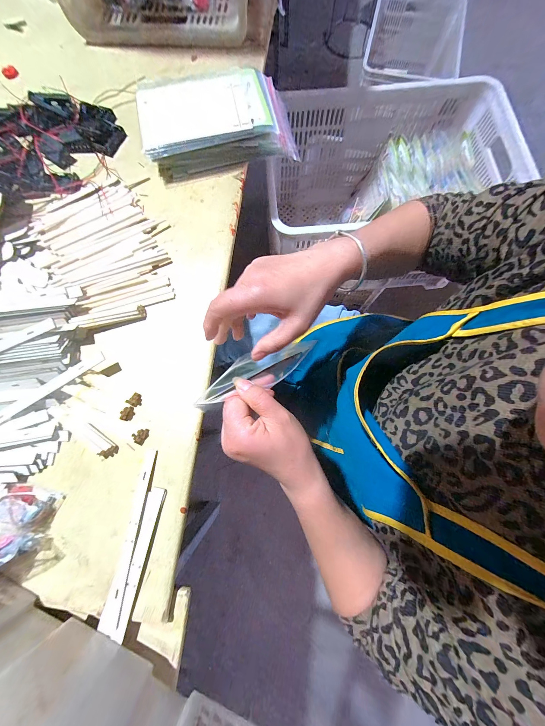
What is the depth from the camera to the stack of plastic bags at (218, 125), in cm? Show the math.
Edges: (141, 136), (286, 111)
True size parallel to the image plane ≈ 26.1 cm
Apparent size = √((286 − 141)² + (136 − 111)²) = 147 px
Focal length ≈ 240 px
Depth = focal length × true size / apparent size = 240 × 26.1 / 147 = 42.6 cm
